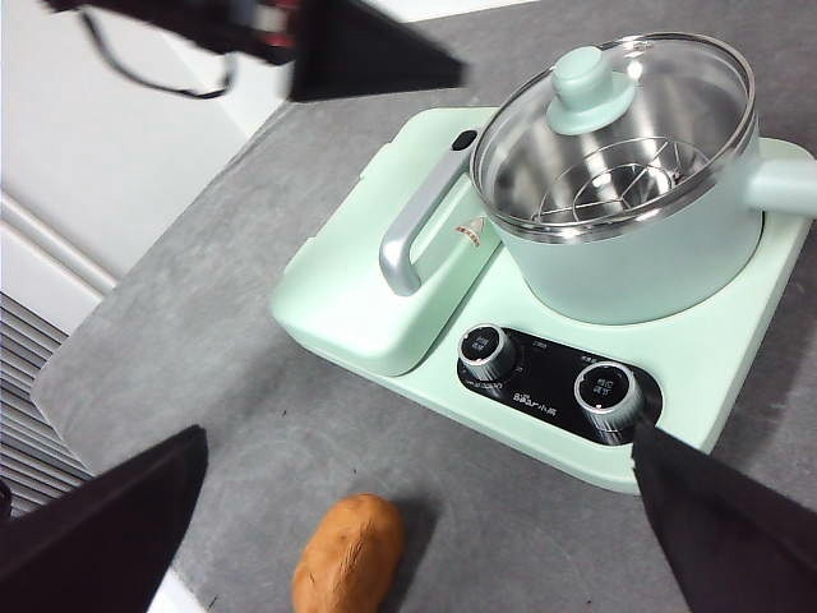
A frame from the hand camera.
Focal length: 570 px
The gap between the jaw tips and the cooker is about 0.215 metres.
